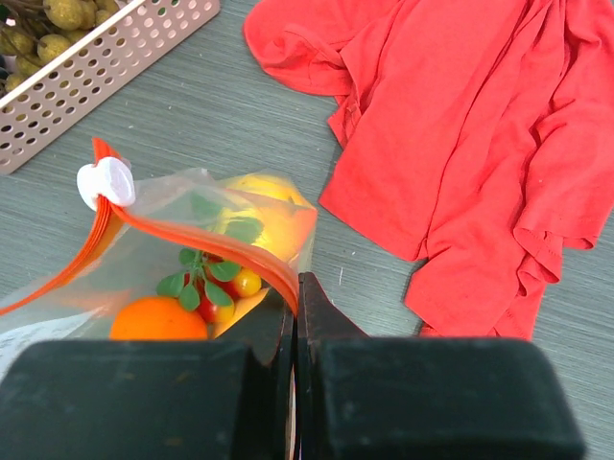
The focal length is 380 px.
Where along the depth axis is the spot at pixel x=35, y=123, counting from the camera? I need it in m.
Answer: The depth is 0.329 m.
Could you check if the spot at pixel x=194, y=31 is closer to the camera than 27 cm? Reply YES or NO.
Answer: NO.
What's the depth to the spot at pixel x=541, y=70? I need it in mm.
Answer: It's 355 mm away.
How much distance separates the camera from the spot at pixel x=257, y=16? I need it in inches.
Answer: About 14.6 in.
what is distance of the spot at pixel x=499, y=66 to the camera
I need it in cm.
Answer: 34.9 cm or so.
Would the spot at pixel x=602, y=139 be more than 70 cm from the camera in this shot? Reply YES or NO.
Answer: NO.
